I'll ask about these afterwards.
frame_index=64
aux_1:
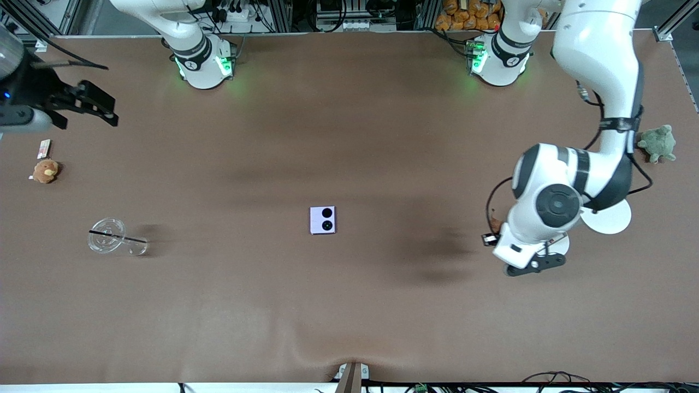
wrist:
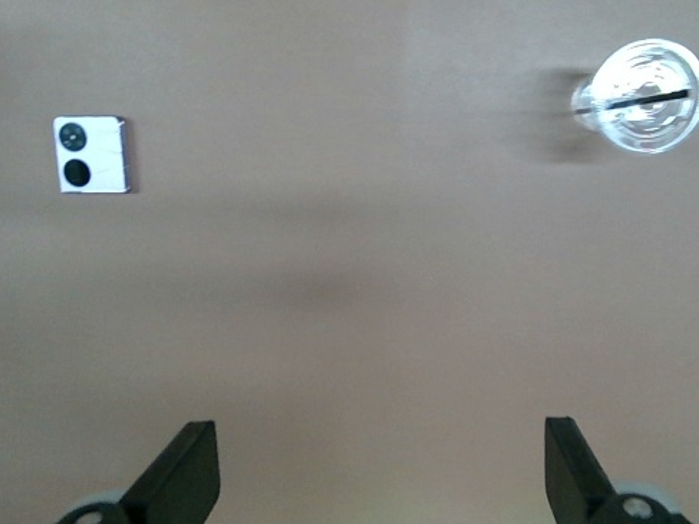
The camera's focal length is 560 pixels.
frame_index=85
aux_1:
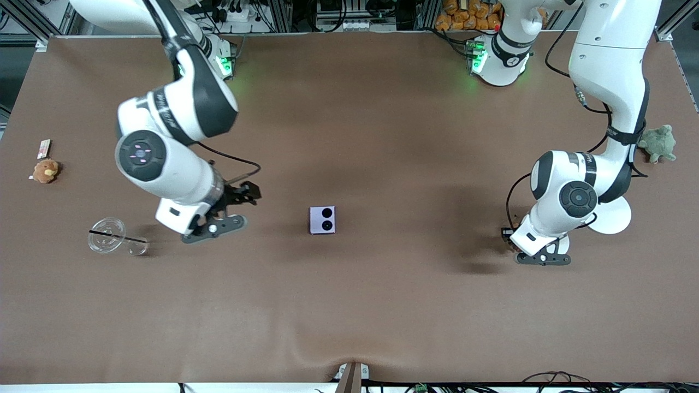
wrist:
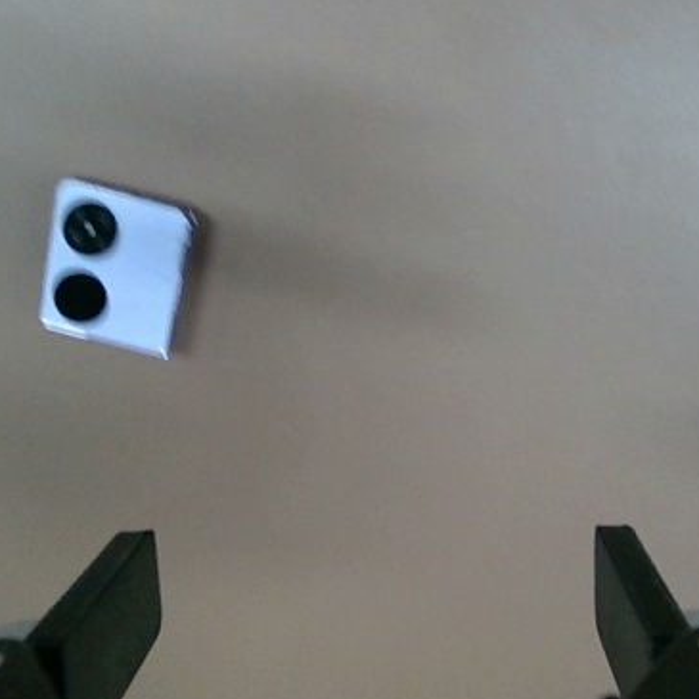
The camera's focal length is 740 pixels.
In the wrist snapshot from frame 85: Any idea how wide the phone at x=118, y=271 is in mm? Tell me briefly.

77 mm, roughly.

